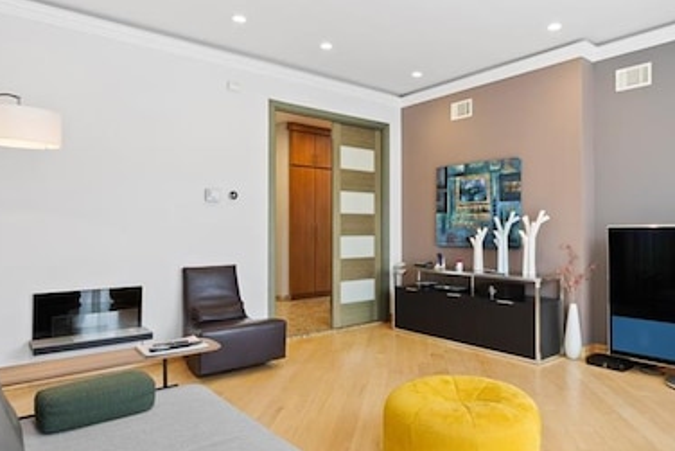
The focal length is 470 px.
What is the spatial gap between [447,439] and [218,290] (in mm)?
3146

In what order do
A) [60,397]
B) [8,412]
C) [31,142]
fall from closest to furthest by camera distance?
[8,412]
[60,397]
[31,142]

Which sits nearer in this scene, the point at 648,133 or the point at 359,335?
the point at 648,133

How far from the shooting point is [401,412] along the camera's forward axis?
224 centimetres

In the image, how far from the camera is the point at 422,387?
8.24 feet

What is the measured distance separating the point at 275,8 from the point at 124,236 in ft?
7.79

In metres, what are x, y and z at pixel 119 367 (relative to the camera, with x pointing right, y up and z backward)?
(-1.43, -0.96, -3.31)

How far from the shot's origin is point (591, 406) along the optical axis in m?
3.06

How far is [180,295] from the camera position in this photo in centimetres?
466

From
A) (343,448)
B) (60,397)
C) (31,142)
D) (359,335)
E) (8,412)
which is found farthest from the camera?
(359,335)

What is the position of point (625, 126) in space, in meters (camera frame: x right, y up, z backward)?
(2.76, 0.94, -4.16)

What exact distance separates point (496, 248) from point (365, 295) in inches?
74.5

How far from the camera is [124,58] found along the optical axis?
4441 millimetres

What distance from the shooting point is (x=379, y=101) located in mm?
6211

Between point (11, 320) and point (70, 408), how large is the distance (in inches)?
94.7

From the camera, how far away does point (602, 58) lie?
4356mm

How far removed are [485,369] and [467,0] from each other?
3.12m

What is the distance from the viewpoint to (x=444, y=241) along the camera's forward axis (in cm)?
565

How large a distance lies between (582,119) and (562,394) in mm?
2588

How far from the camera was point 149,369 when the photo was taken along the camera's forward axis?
435 cm

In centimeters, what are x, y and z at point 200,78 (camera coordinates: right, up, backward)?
(-131, 145, -482)

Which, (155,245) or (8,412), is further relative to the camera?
(155,245)

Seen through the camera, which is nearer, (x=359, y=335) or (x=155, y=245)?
(x=155, y=245)
